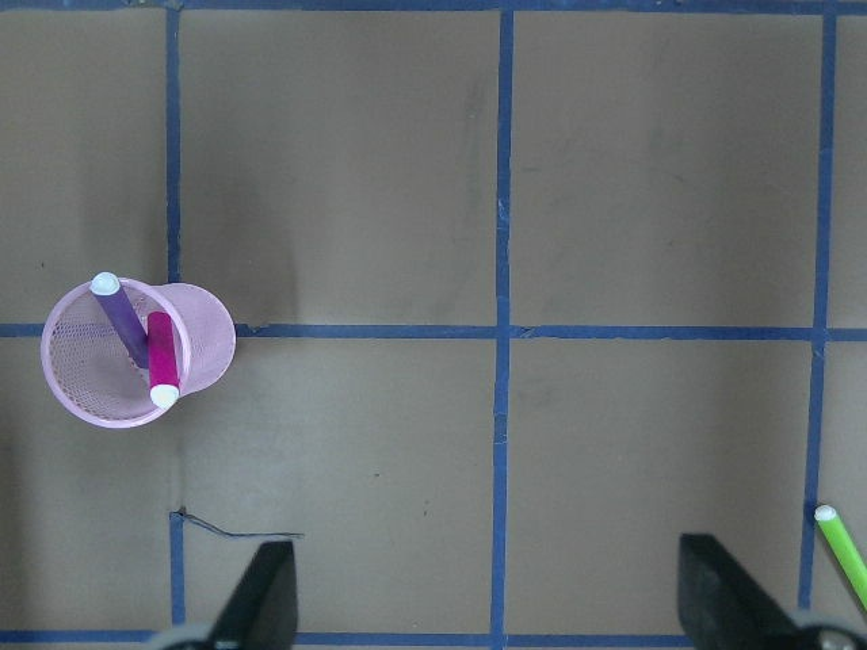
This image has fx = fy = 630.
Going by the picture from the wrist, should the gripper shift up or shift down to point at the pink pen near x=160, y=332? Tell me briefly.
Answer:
Up, in its own frame.
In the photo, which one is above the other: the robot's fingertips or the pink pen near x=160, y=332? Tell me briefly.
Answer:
In the photo, the pink pen near x=160, y=332 is above the robot's fingertips.
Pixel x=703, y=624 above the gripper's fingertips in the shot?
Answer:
No.
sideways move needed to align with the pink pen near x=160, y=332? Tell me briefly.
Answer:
Roughly 7 in to the left.
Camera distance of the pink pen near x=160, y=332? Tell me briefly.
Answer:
The depth is 15 in.
